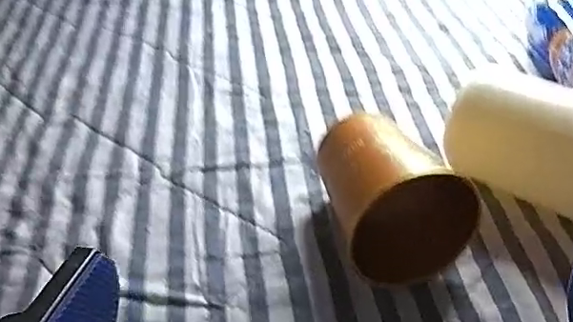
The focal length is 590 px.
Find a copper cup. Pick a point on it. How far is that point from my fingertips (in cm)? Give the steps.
Where the fingertips would meet: pixel (343, 237), depth ≈ 13.1 cm
Copper cup: pixel (407, 211), depth ≈ 31.8 cm
Forward = object depth - fingertip depth = 31.8 - 13.1 = 18.7 cm
Right of the fingertips ≈ 3.5 cm
Down from the fingertips ≈ 3.5 cm
Straight-line distance = √(forward² + right² + down²) = √(18.7² + 3.5² + 3.5²) = 19.3 cm
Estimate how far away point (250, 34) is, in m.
0.52
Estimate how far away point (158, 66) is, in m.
0.47
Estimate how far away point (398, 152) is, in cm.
29.3
